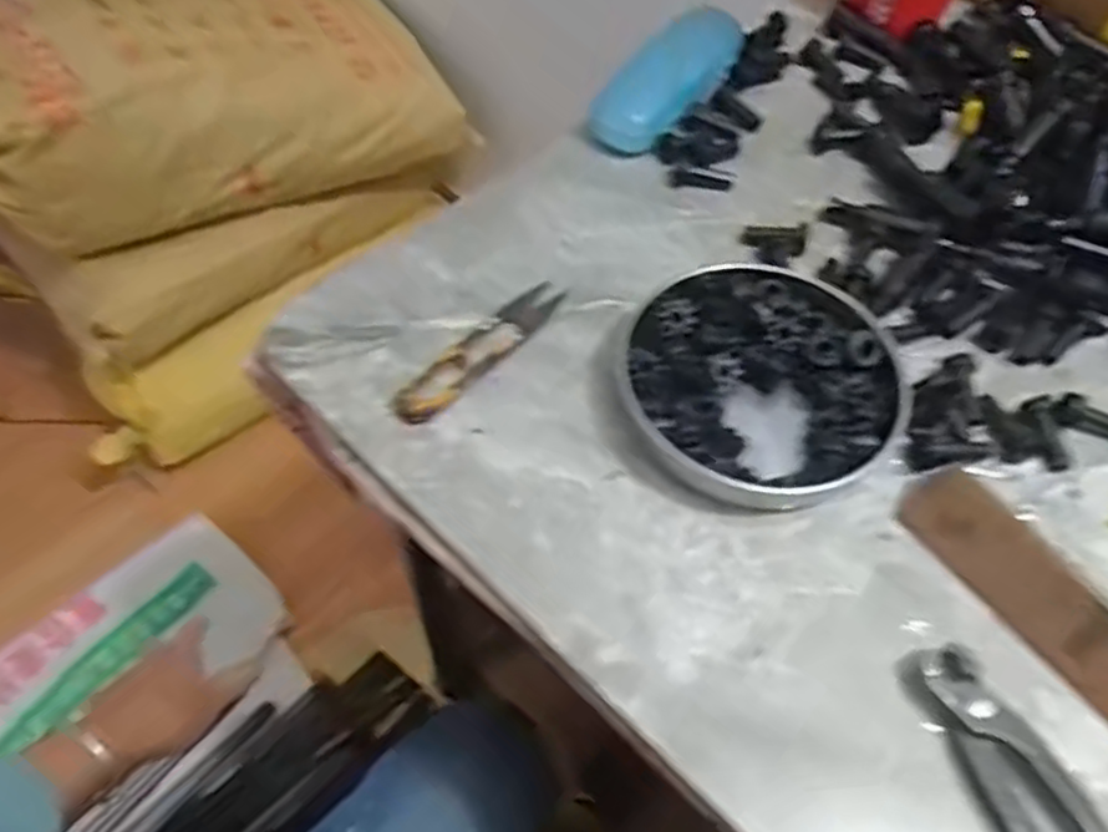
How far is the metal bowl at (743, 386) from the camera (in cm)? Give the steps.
Endpoints: (616, 386), (910, 386)
Physical size ≈ 14.8 cm
Size in pixels = 910 - 616 = 294 px
Focal length ≈ 830 px
Depth = focal length * physical size / size in pixels = 830 * 14.8 / 294 = 41.8 cm
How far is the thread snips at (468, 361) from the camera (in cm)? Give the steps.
Endpoints: (395, 415), (551, 283)
Physical size ≈ 10.7 cm
Size in pixels = sqrt((551 - 395)^2 + (415 - 283)^2) = 204 px
Depth = focal length * physical size / size in pixels = 830 * 10.7 / 204 = 43.5 cm
